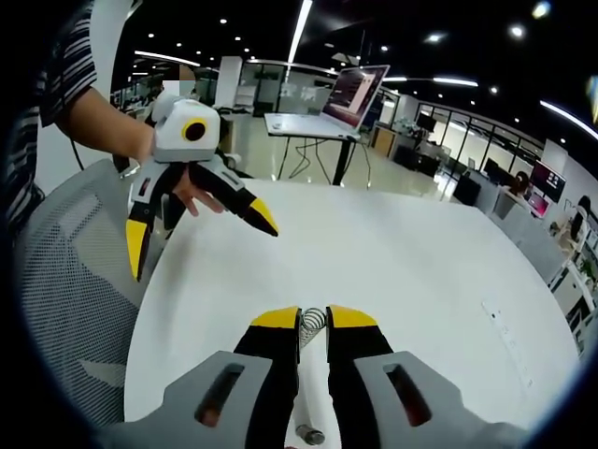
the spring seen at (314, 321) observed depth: 11.6 cm
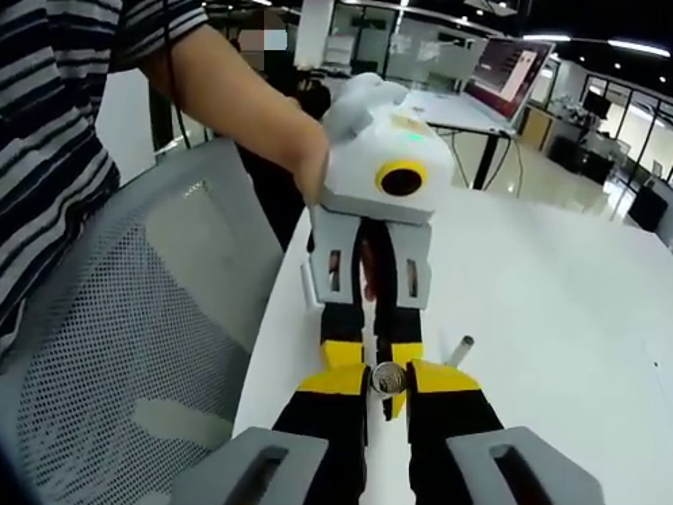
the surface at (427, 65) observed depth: 461.5 cm
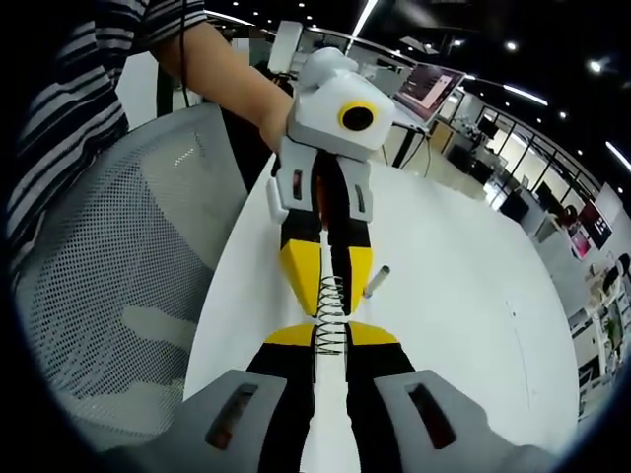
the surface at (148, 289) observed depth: 15.6 cm
